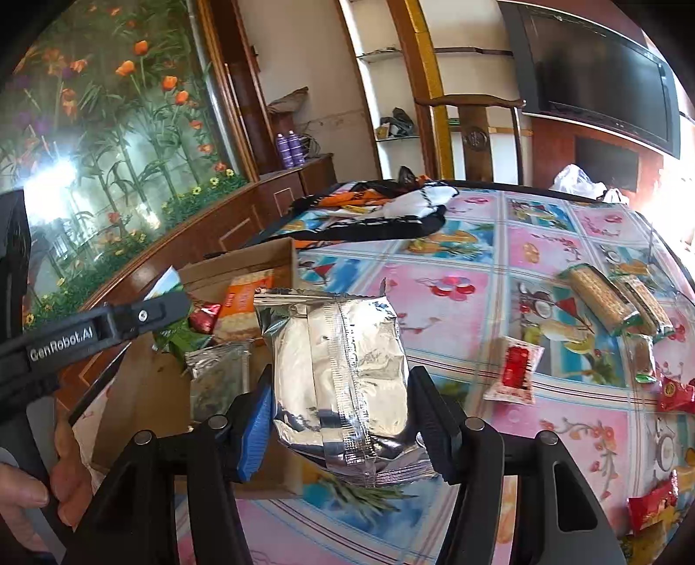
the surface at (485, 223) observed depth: 374 millimeters
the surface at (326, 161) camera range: 1619 millimeters
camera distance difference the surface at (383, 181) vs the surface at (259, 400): 435 millimeters
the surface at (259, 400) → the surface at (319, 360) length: 30 millimeters
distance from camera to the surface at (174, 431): 171 millimeters
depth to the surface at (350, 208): 502 millimeters
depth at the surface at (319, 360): 106 millimeters
